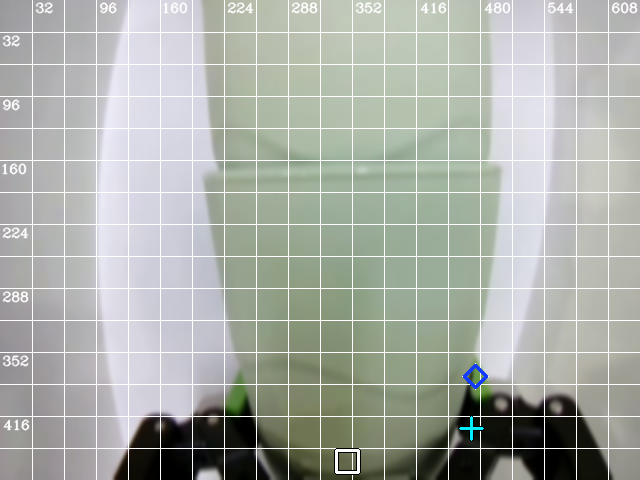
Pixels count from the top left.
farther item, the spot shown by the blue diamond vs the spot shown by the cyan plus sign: The spot shown by the blue diamond.
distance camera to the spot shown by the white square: 3.3 in.
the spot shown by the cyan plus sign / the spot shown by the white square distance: 1.3 in.
